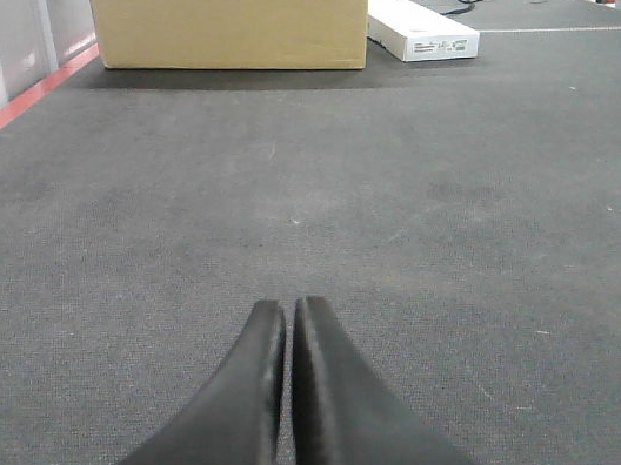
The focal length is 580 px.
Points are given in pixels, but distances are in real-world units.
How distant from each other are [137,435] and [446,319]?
0.20 m

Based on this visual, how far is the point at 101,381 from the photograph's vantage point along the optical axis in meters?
0.33

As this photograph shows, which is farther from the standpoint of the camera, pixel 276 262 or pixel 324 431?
pixel 276 262

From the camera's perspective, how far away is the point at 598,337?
367mm

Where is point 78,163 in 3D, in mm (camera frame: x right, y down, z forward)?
(-247, -73, 612)

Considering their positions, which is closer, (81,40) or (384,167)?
(384,167)

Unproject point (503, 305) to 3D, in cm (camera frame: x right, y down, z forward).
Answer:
(12.8, 4.8, 39.5)

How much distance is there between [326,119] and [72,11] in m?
0.67

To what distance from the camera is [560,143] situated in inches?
25.82

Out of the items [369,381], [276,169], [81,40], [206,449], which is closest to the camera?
[206,449]

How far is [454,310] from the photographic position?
0.39 m

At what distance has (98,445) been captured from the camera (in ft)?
0.97

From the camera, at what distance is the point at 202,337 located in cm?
36.6

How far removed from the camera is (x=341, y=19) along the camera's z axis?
3.018ft

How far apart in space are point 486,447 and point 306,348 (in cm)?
23.2

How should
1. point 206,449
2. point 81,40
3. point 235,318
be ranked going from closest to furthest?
point 206,449 → point 235,318 → point 81,40

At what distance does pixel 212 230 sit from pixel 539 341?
0.26 m

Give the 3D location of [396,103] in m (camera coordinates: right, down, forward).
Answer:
(0.119, -0.177, 0.795)

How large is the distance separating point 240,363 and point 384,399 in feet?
0.07

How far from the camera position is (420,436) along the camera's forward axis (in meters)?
0.07

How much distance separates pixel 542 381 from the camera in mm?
336

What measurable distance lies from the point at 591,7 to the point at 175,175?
138.3cm

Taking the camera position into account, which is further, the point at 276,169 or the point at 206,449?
the point at 276,169
